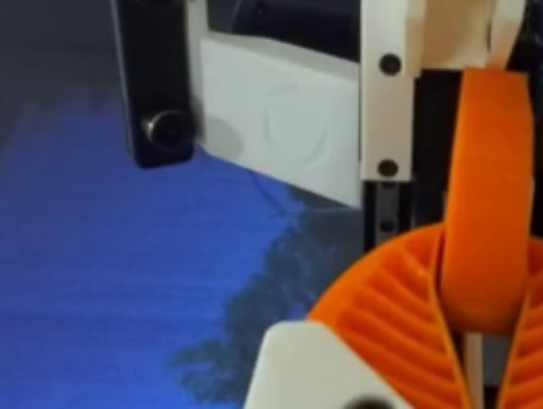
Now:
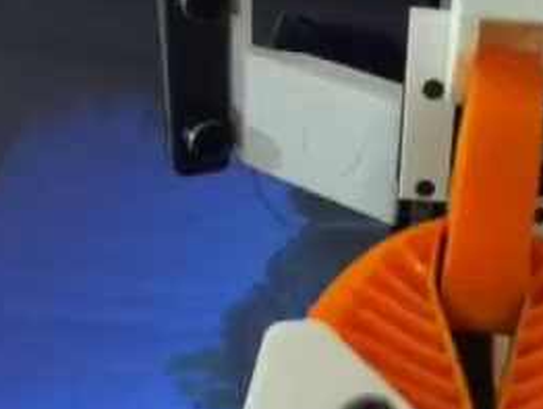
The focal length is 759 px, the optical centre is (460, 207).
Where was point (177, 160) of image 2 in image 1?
[138, 153]
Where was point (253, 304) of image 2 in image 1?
[253, 294]
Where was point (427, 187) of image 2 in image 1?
[391, 167]
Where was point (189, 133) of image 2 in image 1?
[148, 124]
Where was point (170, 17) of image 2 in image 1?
[122, 3]
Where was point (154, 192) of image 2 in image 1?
[147, 186]
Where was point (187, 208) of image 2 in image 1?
[181, 201]
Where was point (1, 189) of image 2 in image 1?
out of view
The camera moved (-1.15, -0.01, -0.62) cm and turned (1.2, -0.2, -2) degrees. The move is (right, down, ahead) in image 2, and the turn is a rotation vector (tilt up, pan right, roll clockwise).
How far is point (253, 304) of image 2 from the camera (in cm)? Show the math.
Match in image 1: (253, 294)
Lens distortion: small
Without the rotation = (253, 294) rotated by (-1.2, 0.2, 2) degrees = (252, 303)
Parallax in x = 252 - 253 = -1 px, too small to triangulate
Depth by eye ~ 243.8 cm
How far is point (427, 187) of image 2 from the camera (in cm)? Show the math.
Match in image 1: (391, 167)
Lens distortion: small
Without the rotation = (391, 167) rotated by (-1.2, 0.2, 2) degrees = (395, 181)
Parallax in x = 395 - 427 = -32 px
Pixels from centre = 395 - 460 = -65 px
Depth = (focal length * move right - pixels from centre * move ahead) / parallax = (759 * (-1.15) - (-65) * (-0.62)) / (-32) = (-872.85 - 40.3) / (-32) = -913.15 / (-32) = 28.5 cm
